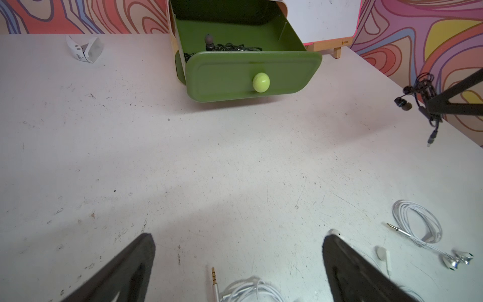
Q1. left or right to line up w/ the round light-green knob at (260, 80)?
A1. right

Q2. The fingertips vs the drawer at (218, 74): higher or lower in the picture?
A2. lower

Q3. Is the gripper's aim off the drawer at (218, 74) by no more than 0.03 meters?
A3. no

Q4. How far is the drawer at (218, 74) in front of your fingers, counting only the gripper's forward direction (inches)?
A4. 6.4 inches

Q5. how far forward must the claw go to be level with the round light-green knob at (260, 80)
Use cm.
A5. 17.7 centimeters

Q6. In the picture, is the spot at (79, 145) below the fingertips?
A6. no

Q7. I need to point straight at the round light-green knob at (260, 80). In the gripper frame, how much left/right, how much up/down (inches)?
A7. right by 1.0 inches; up by 2.5 inches

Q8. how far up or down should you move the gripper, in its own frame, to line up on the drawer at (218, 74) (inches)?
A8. up by 2.7 inches

